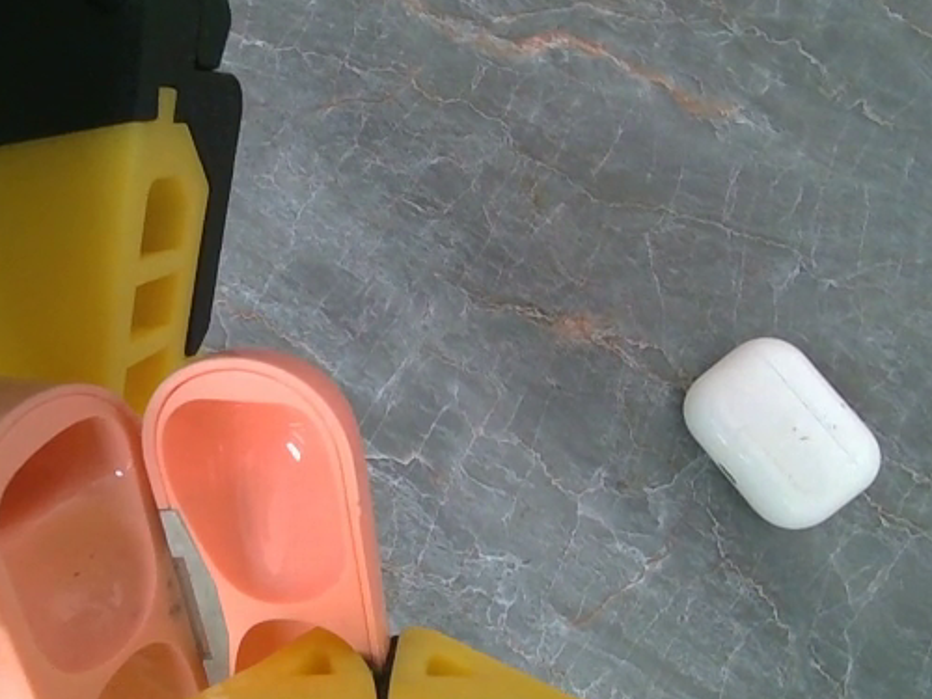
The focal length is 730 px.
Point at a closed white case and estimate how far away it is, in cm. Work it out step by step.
Position in the image: (780, 431)
Edges: (721, 360), (841, 505)
Size in pixels = sqrt((841 - 721)**2 + (505 - 360)**2) = 188 px
True size ~ 5.8 cm
Distance from the camera = focal length * true size / size in pixels = 730 * 5.8 / 188 = 22.5 cm
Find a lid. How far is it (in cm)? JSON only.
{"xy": [274, 494], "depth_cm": 7.7}
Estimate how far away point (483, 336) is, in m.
0.259
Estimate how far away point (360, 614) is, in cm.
7.8
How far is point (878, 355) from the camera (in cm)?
25.5
